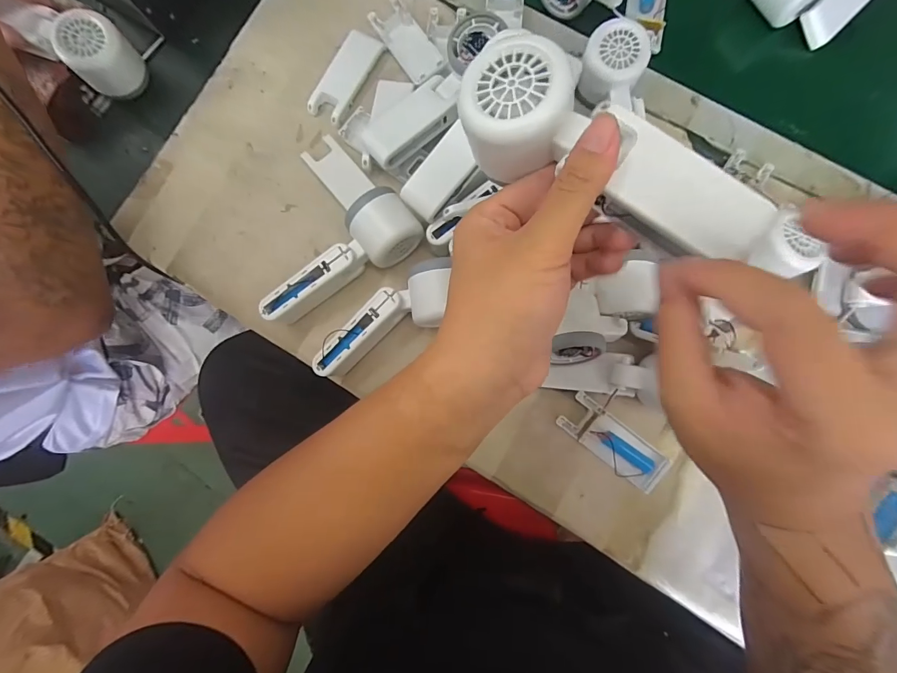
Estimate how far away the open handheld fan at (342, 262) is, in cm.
37.8
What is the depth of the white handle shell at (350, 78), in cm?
42.0
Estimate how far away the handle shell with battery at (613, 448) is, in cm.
36.8
